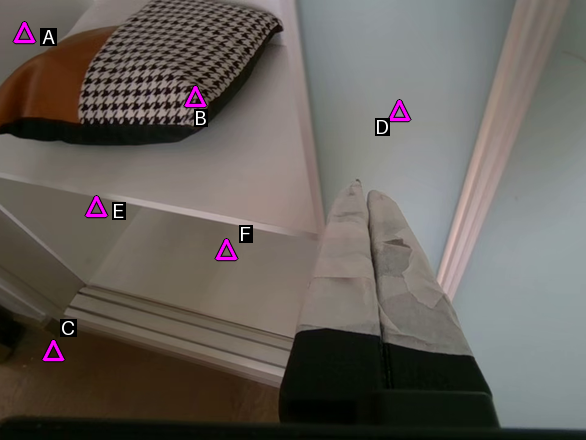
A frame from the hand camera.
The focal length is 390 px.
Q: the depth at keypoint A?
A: The depth is 85.0 cm.
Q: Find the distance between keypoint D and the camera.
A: The camera is 32.2 cm from keypoint D.
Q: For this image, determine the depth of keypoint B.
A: Depth: 59.9 cm.
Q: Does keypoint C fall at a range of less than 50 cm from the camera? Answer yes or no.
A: no
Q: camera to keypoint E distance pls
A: It's about 111.1 cm away.
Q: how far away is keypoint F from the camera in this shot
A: Approximately 116.6 cm.
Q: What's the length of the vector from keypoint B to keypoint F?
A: Around 62.8 cm, point to point.
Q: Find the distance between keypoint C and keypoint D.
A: Around 119.0 cm, point to point.
